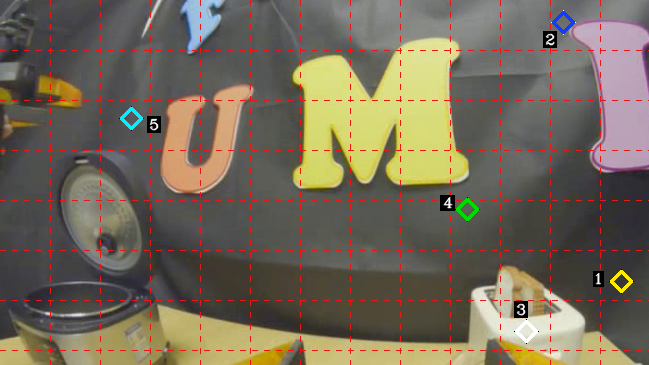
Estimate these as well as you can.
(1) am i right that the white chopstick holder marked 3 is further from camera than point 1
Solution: no
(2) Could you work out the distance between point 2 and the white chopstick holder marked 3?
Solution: ~611mm
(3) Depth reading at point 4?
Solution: ~567mm
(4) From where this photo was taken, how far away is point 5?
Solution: ~1079mm
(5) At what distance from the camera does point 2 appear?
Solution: ~499mm
